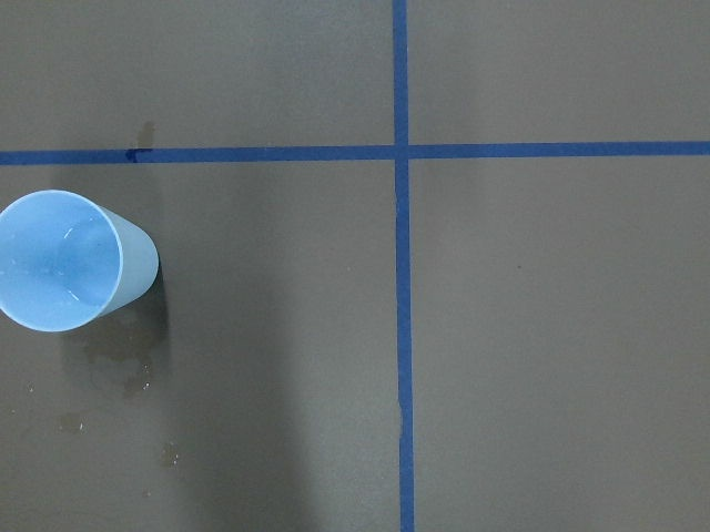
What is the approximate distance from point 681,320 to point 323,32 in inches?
12.99

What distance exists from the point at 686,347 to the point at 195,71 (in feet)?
1.321

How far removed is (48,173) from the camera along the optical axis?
0.351m

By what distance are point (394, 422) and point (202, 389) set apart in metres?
0.140

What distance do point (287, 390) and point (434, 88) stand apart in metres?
0.237

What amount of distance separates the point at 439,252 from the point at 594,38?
0.185m

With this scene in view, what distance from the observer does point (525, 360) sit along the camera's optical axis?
37.2 centimetres

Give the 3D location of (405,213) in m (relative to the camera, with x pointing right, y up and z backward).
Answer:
(0.036, 0.036, -0.361)

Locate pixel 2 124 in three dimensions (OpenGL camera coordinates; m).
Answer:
(-0.240, 0.095, -0.347)

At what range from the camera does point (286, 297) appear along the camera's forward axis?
0.362 m

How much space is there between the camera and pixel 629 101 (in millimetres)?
362

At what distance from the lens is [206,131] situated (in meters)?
0.352

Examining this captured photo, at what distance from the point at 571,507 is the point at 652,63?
0.328 meters

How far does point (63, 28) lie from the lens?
0.344m

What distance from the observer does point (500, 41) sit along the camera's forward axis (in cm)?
35.6

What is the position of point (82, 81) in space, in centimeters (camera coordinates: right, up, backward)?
(-18.5, 12.4, -34.7)

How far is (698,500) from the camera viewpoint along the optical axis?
0.384 m

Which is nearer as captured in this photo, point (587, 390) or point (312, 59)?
point (312, 59)

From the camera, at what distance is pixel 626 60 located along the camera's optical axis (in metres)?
0.360

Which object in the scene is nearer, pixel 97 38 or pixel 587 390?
pixel 97 38
